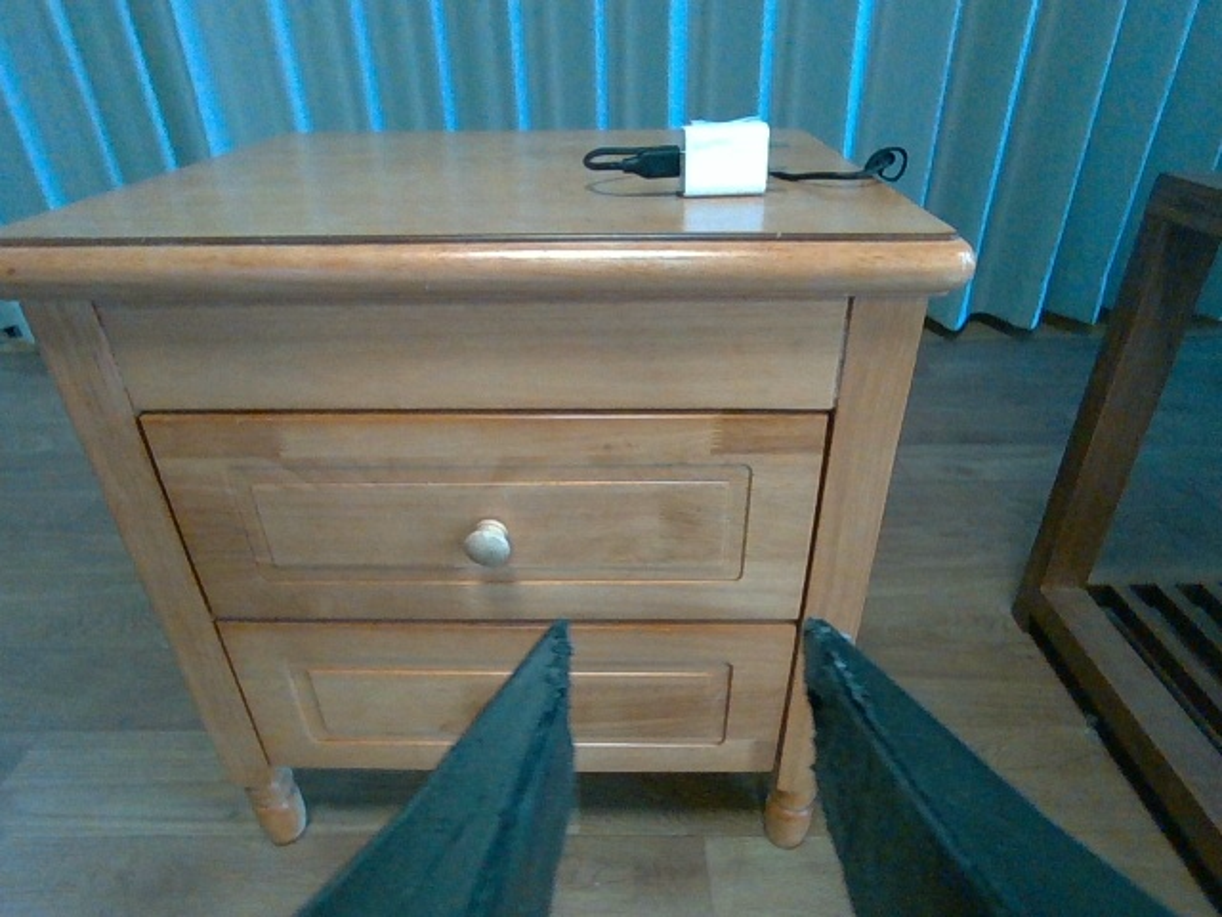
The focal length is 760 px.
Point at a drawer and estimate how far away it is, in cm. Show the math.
Pixel: (316, 516)
Opposite edges: (176, 517), (812, 517)
Apparent size = 812 - 176 = 636 px
True size ~ 37.2 cm
Distance from the camera = focal length * true size / apparent size = 760 * 37.2 / 636 = 44.5 cm
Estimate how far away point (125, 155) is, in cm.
129.1
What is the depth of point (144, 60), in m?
1.217
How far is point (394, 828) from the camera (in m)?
0.065
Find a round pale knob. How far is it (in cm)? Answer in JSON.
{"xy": [485, 545], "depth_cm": 42.9}
